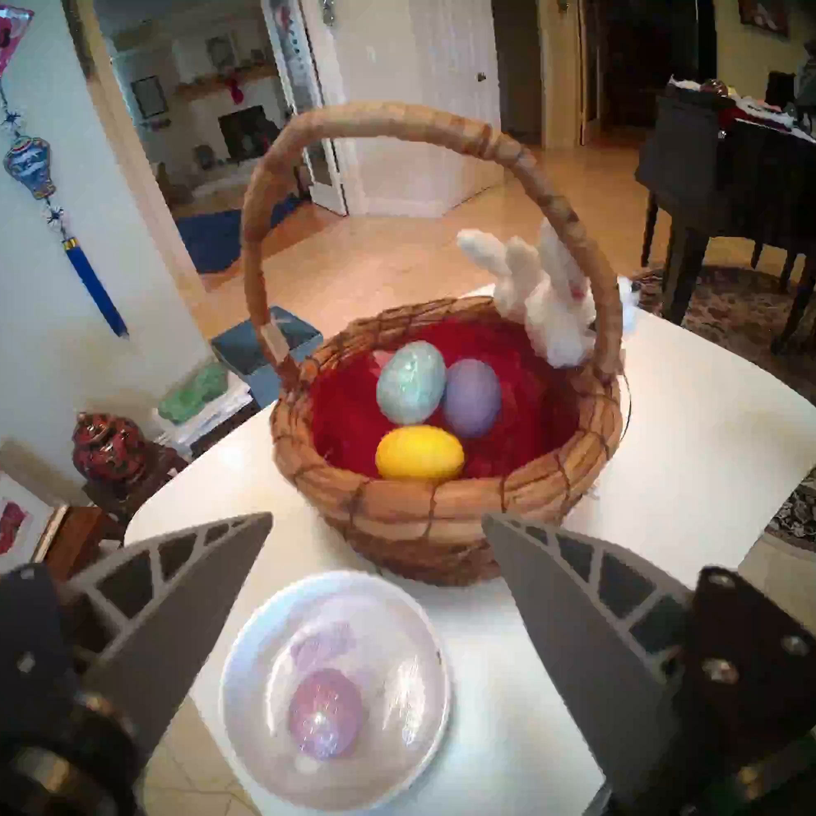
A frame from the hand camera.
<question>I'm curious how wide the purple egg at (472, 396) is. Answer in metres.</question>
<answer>0.037 metres</answer>
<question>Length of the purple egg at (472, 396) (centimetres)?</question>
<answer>5.2 centimetres</answer>
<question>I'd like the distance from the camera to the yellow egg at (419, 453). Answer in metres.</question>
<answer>0.231 metres</answer>
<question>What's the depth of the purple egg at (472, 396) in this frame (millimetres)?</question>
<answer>246 millimetres</answer>
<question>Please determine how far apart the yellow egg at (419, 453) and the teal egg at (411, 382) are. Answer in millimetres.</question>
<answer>42 millimetres</answer>
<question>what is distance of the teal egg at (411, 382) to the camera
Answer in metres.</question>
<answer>0.237 metres</answer>
